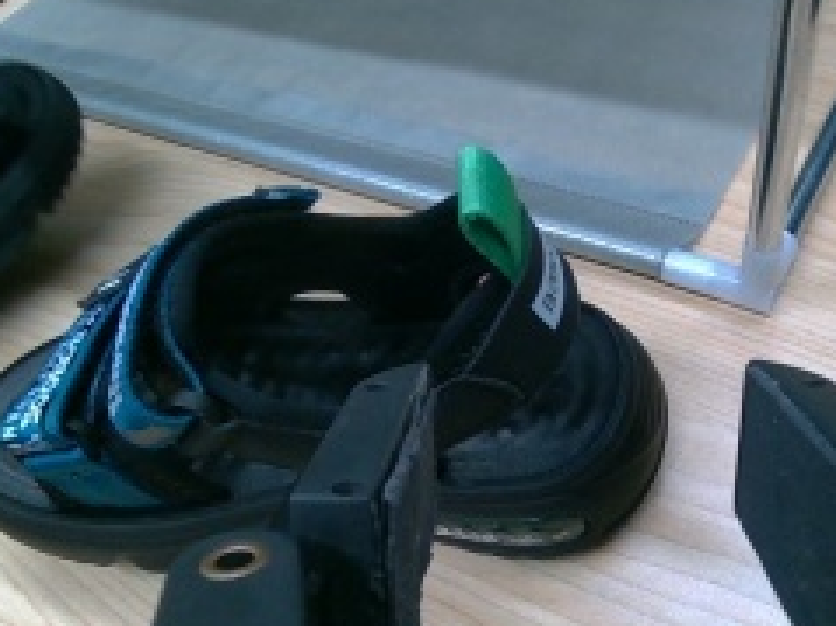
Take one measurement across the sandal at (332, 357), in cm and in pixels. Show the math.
Physical size: about 17.5 cm
Edge pixels: (17, 366), (643, 349)
Size in the image = sqrt((643 - 17)^2 + (366 - 349)^2) = 626 px
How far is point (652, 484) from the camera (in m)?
0.208
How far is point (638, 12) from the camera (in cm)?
33.4
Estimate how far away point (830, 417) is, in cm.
8.4
